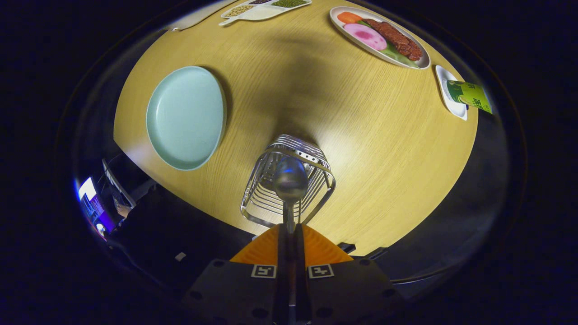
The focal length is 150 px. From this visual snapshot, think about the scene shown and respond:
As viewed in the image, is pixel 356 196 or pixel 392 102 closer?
pixel 392 102

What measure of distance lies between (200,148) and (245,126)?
3.83 inches

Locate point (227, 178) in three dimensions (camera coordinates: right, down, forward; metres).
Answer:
(-0.117, 0.020, 0.250)

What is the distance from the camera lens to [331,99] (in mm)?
180

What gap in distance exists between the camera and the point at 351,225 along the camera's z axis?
0.282 meters

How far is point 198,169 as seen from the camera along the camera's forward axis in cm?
24.7

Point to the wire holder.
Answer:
(317, 159)

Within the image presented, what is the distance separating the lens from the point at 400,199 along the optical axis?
9.55 inches

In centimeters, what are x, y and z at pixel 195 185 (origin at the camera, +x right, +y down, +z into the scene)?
(-20.7, 4.1, 26.6)

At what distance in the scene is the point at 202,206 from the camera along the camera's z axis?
0.955 feet

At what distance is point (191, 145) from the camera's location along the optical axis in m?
0.219

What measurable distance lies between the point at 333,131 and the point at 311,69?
110 millimetres

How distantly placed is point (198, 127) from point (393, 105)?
0.316 meters

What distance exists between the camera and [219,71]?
164mm

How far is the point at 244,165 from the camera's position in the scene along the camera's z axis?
0.237 meters

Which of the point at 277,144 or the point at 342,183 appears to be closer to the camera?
the point at 277,144

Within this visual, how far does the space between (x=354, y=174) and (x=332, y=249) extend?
6.51 inches

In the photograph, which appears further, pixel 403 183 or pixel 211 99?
pixel 403 183
